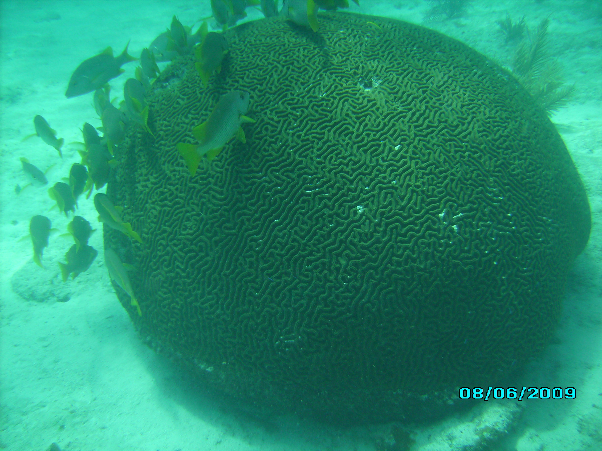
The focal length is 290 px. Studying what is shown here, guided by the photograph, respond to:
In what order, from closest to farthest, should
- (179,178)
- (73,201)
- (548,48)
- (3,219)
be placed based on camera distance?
(179,178) < (73,201) < (3,219) < (548,48)

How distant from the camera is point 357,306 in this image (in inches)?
95.7

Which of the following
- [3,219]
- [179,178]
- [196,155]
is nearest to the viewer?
[196,155]

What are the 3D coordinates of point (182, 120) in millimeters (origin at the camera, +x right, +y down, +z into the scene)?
(-1265, -1126, 3115)

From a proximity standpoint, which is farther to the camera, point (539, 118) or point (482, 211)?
point (539, 118)

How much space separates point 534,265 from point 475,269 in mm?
653

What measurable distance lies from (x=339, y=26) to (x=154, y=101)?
7.59 ft

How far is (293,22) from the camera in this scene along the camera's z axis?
3.42 meters

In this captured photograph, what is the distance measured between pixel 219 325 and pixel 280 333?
1.98 ft

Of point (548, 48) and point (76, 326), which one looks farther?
point (548, 48)

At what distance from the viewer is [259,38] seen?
3301mm

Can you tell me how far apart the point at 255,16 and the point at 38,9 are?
12303mm

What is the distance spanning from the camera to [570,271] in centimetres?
347

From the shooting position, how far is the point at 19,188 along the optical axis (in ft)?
19.1

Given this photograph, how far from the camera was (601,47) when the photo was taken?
7.59 m

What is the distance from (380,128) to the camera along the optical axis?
9.01 feet

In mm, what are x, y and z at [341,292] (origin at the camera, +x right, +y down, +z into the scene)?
(337, 565, 2447)

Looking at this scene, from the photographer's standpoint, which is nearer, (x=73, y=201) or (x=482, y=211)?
(x=482, y=211)

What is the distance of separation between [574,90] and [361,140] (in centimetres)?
688

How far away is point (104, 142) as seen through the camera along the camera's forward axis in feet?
12.1

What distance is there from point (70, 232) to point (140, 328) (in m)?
1.65

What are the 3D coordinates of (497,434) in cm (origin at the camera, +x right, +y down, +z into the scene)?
(173, 184, 257)

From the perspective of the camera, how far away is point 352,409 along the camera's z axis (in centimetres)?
271
